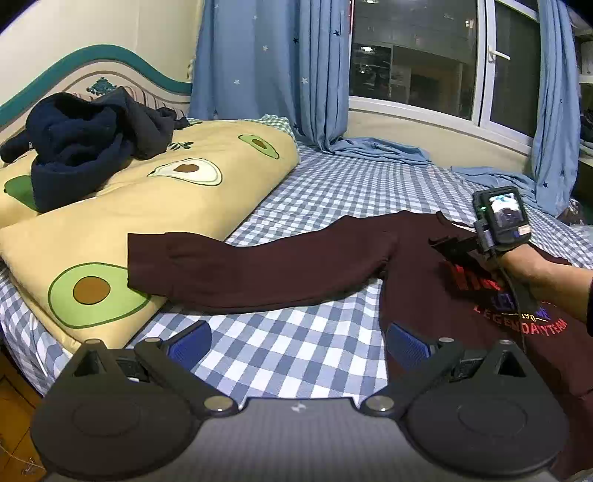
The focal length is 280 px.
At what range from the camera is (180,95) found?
124.9 cm

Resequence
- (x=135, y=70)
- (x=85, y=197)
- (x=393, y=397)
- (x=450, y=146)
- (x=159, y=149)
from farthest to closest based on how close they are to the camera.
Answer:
(x=450, y=146) > (x=135, y=70) > (x=159, y=149) > (x=85, y=197) > (x=393, y=397)

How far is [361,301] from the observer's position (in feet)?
1.226

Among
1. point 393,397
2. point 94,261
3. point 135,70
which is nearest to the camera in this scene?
point 393,397

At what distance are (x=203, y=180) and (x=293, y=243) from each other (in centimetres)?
20.2

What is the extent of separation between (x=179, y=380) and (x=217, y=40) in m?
1.715

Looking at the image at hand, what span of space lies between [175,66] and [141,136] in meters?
0.995

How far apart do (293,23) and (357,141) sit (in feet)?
2.423

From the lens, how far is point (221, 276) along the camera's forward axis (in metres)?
0.377

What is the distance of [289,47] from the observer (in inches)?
43.44

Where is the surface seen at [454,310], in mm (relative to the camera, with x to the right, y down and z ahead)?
(225, 78, 350)

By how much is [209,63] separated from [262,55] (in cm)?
33.7

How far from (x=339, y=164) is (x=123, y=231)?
946 millimetres

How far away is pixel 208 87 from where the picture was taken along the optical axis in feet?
4.356

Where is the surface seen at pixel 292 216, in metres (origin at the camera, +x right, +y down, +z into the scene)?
(-0.016, -0.088, 0.611)

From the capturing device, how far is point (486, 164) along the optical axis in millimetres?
1236

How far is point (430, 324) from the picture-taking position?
1.045ft

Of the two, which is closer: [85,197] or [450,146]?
[85,197]

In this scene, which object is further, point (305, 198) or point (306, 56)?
point (306, 56)

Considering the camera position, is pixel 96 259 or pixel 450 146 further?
pixel 450 146

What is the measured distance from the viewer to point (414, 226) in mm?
575

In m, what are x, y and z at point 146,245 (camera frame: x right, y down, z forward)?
(-0.207, -0.015, 0.331)

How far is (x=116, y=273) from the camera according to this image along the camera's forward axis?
0.946 ft
